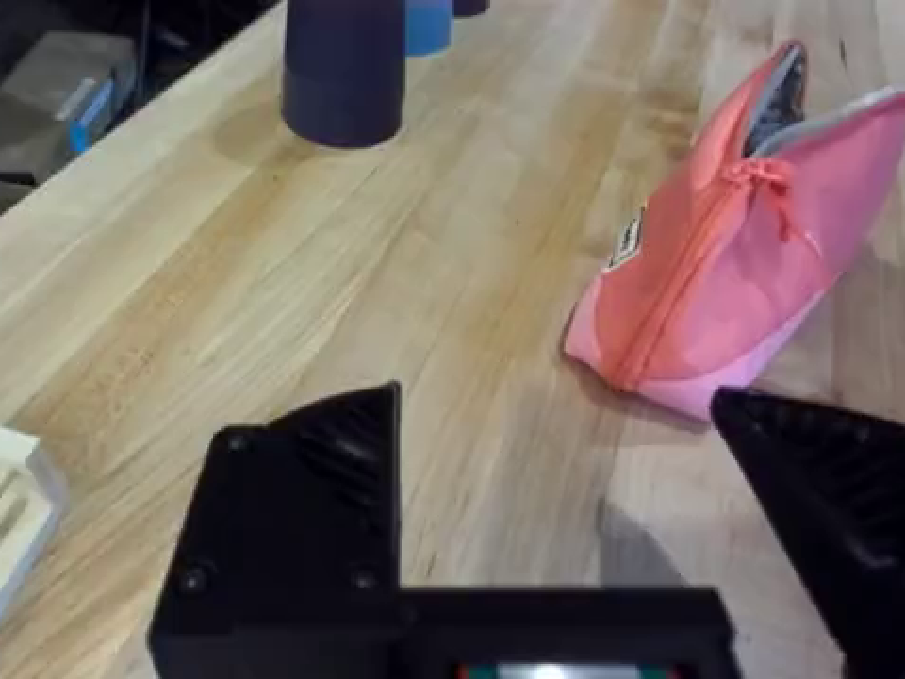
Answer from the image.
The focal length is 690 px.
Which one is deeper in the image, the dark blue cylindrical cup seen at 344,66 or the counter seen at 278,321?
The dark blue cylindrical cup

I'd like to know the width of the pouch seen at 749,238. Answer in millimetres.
About 91 mm

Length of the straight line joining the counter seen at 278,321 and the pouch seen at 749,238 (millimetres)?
About 202 mm

